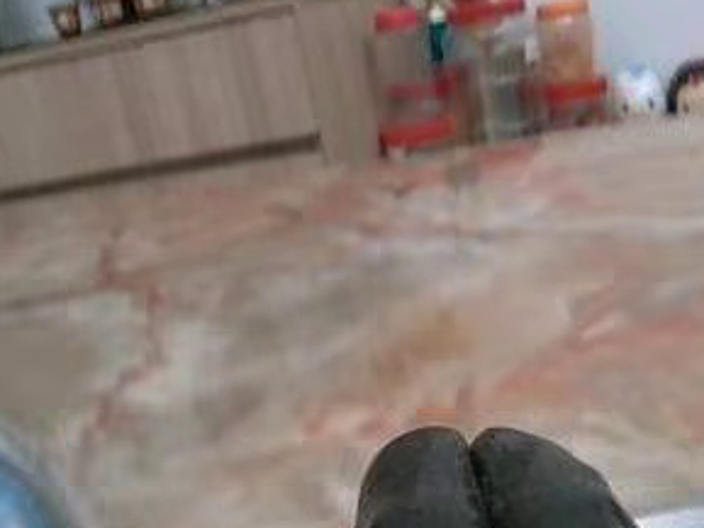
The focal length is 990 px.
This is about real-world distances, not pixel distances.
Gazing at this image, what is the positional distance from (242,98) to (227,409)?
88.0cm

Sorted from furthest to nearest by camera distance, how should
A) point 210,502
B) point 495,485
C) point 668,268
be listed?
point 668,268, point 210,502, point 495,485

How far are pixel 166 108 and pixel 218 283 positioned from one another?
0.70 meters

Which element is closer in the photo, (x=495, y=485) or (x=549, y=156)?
(x=495, y=485)

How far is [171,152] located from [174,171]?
2.5 cm

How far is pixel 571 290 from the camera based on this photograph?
465mm

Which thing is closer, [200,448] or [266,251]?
[200,448]

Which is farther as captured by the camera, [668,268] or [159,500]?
[668,268]

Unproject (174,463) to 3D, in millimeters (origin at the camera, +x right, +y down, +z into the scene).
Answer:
(-65, 73, 359)

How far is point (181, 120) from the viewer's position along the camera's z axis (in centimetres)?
126.3

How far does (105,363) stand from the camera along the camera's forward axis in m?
0.49

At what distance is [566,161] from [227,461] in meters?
0.47

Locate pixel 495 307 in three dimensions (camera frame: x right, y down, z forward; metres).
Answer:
(0.067, 0.021, 0.462)

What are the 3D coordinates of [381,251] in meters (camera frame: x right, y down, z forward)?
(0.018, -0.007, 0.606)

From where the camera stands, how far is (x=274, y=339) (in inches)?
18.94

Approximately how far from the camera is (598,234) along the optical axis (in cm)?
54.8

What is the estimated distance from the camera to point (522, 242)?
56.2 cm

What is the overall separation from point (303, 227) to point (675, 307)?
0.34 meters

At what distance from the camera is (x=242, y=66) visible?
1.23 m

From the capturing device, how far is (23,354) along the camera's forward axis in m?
0.54

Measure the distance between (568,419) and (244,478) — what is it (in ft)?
0.37

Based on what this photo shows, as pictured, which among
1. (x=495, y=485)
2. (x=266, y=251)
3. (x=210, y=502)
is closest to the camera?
(x=495, y=485)

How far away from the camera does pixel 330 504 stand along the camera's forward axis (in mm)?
304
